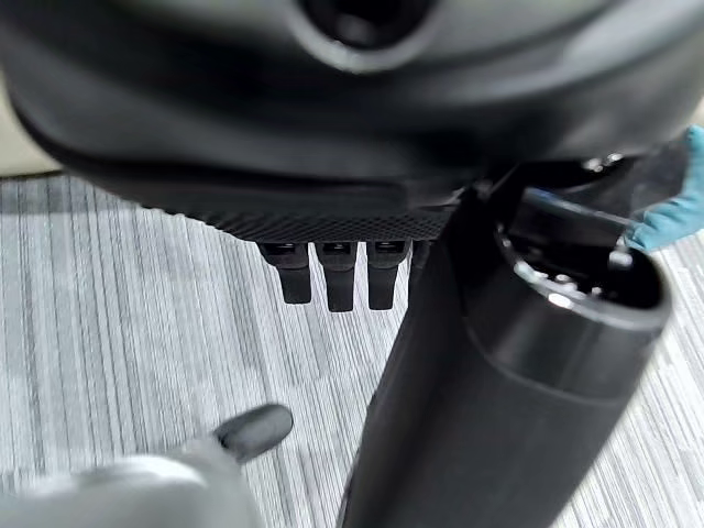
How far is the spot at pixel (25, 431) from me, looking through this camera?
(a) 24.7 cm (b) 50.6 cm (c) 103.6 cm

b

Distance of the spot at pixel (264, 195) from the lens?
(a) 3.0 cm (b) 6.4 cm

b

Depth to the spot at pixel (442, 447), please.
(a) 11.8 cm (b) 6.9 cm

b

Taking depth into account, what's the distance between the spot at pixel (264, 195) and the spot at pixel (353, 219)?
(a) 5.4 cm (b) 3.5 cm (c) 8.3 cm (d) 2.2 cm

d

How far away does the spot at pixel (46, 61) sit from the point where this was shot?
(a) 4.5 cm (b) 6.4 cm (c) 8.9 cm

a

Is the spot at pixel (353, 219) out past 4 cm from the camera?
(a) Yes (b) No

a

